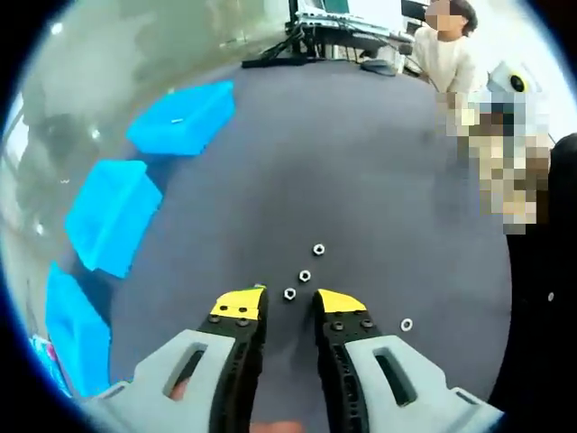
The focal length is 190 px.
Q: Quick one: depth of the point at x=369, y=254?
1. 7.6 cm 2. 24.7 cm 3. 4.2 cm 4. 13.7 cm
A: 4
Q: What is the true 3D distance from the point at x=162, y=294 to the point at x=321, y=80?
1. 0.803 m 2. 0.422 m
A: 2
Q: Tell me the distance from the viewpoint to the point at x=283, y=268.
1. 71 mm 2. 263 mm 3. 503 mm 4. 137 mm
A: 4
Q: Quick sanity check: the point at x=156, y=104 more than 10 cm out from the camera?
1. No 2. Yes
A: 2
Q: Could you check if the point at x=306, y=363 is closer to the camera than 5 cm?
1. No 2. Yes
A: 1
